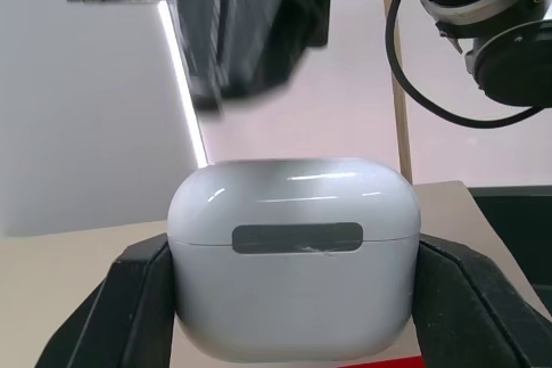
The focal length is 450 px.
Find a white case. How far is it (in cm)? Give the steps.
Position in the image: (295, 251)
Edge pixels: (173, 260), (414, 260)
Size in pixels = 414 − 173 = 241 px
True size ≈ 4.8 cm
Distance = focal length × true size ÷ size in pixels = 450 × 4.8 ÷ 241 = 9.0 cm
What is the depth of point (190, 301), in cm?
9.2
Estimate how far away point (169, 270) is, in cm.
9.2
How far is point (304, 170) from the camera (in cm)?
8.6
